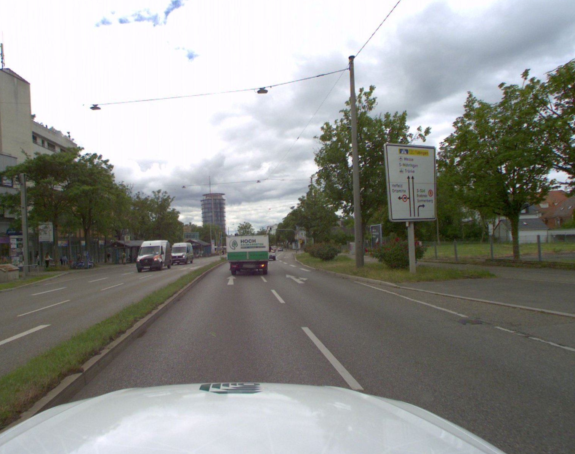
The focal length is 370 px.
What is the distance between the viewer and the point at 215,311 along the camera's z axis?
336 inches

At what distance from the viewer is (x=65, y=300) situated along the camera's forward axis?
11427 millimetres

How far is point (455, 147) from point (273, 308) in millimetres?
15385

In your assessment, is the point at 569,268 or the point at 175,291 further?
the point at 569,268

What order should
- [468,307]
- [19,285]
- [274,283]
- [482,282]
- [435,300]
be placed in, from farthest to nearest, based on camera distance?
[19,285] > [274,283] > [482,282] > [435,300] > [468,307]

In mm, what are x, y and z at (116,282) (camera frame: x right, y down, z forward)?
(-9151, 2913, 18263)

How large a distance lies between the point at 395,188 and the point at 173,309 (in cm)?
1011

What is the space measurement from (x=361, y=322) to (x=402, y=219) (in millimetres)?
8731

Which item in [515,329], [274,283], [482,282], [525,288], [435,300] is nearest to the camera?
[515,329]

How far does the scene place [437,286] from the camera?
12.4m

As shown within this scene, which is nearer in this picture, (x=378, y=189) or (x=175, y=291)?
(x=175, y=291)

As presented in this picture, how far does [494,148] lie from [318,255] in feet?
54.3

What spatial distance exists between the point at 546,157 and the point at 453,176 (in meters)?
3.52

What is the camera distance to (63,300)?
1141 cm

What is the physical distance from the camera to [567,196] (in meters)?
15.7

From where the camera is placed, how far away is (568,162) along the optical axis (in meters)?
16.7

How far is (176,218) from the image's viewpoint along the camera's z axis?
70923 mm

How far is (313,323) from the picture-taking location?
7.24 metres

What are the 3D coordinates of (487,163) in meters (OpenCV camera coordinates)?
(7.92, -2.50, 16.89)

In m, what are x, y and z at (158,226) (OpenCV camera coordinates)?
(-25.93, -0.09, 70.25)

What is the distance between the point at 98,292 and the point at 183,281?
341 cm

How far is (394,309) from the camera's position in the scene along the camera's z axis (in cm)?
898

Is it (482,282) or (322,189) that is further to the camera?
(322,189)
